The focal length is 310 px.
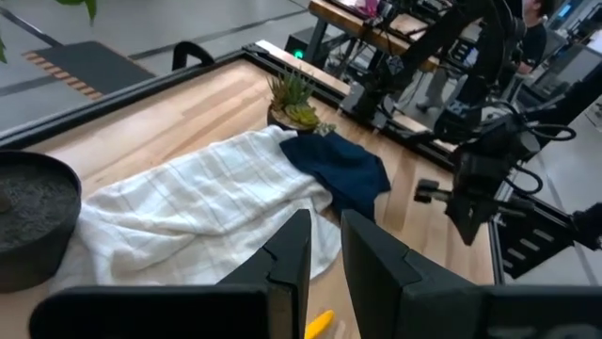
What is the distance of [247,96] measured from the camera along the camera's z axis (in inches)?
28.21

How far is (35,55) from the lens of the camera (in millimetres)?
1961

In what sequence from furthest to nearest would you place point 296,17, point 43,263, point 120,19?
point 296,17 → point 120,19 → point 43,263

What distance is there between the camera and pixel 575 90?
586mm

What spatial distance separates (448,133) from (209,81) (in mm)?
531

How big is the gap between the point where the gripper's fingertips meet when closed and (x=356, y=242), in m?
0.025

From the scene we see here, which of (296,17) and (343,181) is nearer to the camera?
(343,181)

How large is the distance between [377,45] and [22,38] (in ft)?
7.743

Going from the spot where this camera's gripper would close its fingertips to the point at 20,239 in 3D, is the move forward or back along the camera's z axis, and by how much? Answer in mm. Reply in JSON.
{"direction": "forward", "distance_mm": 144}

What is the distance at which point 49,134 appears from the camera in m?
0.444

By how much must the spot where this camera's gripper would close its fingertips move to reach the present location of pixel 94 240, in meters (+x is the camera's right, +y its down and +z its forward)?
(-0.214, 0.048, 0.185)

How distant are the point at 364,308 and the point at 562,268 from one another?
2.870 meters

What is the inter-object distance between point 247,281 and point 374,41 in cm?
187.8

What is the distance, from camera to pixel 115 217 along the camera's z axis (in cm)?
35.9

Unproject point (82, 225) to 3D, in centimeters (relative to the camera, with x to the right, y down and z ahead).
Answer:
(-22.6, 5.5, 30.9)

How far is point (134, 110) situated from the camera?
55.0 cm

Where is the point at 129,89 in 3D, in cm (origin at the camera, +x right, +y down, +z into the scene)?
(-32.3, -15.3, 56.3)

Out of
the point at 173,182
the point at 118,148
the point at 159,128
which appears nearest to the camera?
the point at 173,182

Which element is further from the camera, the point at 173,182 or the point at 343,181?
the point at 343,181

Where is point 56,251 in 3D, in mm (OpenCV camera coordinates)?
(-239, 77, 293)

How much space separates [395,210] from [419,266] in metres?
0.555

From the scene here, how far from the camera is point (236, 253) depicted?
403mm

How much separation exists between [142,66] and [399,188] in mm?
2294

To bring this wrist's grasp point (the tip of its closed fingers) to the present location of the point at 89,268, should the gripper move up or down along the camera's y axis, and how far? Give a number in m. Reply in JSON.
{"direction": "down", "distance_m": 0.079}

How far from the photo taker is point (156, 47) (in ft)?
8.265

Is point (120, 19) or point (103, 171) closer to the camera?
point (103, 171)

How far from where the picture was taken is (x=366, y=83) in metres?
0.772
